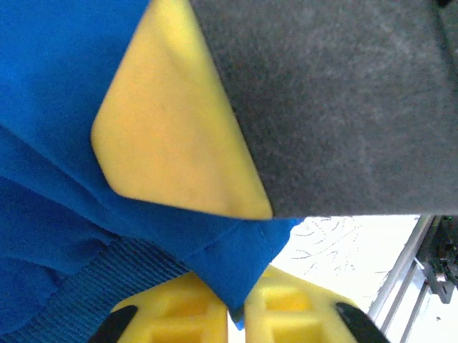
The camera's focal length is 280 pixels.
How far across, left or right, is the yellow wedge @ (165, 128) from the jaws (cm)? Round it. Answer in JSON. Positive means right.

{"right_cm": -1}

